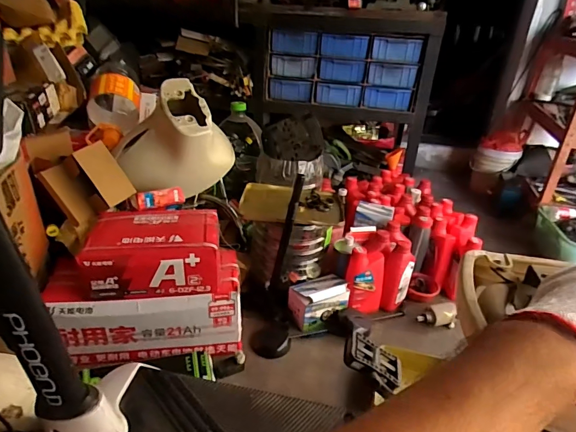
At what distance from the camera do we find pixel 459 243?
1.38 metres

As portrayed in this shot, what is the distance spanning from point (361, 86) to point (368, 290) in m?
1.02

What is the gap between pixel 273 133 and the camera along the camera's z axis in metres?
1.51

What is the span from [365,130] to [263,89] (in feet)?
2.82

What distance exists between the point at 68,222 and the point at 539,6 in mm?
2550

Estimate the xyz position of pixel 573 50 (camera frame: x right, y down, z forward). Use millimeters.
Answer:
(1479, -858, 2144)

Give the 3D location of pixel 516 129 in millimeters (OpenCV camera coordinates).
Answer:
(1308, -498, 2364)

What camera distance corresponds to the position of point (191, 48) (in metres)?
1.93

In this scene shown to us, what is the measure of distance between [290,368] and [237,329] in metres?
0.19

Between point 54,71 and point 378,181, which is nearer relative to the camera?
point 54,71

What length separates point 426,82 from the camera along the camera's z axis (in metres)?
1.79

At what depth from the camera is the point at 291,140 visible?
147.7cm

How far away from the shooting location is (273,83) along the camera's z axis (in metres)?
1.92

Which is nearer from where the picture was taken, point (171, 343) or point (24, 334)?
point (24, 334)

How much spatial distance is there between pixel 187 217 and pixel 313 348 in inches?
20.28

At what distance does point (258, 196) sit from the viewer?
133.4 cm

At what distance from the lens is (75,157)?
1022 mm

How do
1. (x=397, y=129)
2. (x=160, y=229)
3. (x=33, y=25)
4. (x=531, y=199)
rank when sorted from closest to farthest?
(x=160, y=229) < (x=33, y=25) < (x=531, y=199) < (x=397, y=129)

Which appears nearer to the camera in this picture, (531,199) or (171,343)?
(171,343)

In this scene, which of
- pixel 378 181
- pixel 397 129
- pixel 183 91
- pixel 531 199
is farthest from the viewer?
pixel 397 129

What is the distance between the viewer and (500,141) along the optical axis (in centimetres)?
227.2

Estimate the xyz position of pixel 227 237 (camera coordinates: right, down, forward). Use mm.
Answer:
(-209, 74, 1380)

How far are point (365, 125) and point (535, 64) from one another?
962 millimetres
